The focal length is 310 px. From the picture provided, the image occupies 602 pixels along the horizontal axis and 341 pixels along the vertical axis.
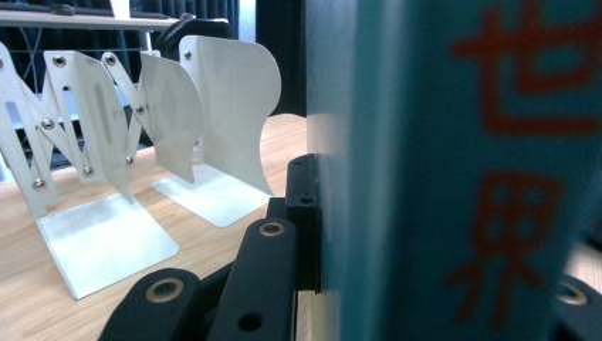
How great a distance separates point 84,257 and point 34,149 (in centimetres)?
11.7

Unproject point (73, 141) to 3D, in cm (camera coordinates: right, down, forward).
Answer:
(-23.1, -3.0, 31.0)

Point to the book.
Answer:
(455, 171)

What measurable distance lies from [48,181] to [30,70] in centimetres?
165.3

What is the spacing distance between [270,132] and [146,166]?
230 mm

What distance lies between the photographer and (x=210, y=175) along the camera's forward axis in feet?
1.351

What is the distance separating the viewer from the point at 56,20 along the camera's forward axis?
3.616 feet

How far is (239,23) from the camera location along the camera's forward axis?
2.306 metres

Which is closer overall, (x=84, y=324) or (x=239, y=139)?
(x=84, y=324)

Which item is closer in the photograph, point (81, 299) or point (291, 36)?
point (81, 299)

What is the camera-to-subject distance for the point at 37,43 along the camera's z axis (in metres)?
1.476

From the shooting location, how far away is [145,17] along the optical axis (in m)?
1.374

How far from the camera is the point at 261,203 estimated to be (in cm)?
36.1

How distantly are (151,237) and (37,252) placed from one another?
9.1 cm

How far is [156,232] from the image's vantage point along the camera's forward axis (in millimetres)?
304

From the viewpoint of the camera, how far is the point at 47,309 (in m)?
0.220

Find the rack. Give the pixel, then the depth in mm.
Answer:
(107, 155), 324 mm

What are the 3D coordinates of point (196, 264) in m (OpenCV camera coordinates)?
(-0.092, 0.082, 0.269)

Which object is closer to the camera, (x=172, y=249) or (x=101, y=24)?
(x=172, y=249)
